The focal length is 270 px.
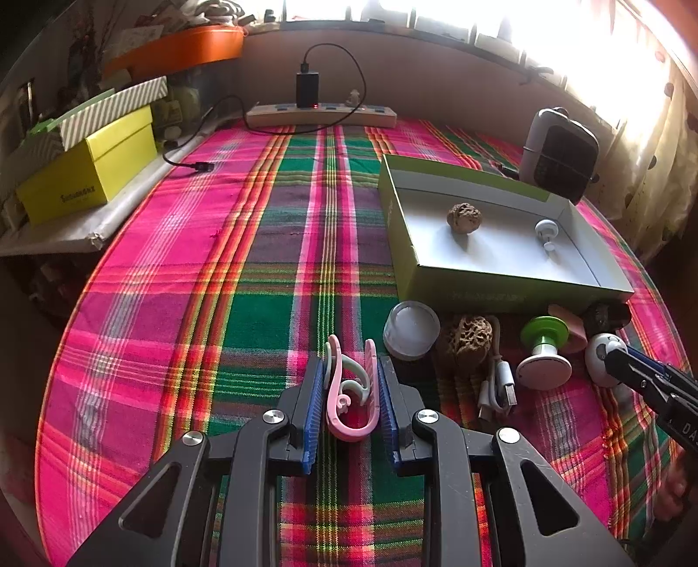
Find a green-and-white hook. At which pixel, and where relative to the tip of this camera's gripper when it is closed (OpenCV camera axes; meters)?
(544, 353), offset (0.099, -0.006, -0.023)

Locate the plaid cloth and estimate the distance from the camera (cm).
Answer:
[244, 271], 16.4 cm

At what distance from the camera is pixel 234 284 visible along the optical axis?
157 millimetres

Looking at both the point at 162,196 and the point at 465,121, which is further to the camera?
the point at 465,121

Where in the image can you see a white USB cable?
[497, 386]

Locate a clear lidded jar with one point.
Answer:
(411,329)

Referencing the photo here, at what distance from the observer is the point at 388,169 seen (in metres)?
0.191

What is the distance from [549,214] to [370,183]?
0.222m

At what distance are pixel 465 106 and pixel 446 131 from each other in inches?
4.99

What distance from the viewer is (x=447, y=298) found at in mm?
143

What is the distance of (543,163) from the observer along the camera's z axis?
25.8cm

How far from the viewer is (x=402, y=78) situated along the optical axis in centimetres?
42.5

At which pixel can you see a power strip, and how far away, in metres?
(321, 116), 0.367 metres

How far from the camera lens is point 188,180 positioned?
23.9 centimetres

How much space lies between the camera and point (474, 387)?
127 mm

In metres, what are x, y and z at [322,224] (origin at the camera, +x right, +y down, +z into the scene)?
(-0.020, -0.055, 0.199)

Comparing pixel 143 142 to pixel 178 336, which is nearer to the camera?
pixel 178 336

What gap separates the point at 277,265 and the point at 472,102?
60.0 cm

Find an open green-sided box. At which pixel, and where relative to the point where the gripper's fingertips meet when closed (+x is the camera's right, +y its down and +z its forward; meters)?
(515, 279), offset (0.094, -0.044, 0.001)

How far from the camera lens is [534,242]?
21.5 cm

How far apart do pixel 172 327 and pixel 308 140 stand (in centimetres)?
30.1

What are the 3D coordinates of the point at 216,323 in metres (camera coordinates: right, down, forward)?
(-0.075, 0.015, 0.139)

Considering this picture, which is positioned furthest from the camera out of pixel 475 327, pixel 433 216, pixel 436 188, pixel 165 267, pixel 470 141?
pixel 470 141
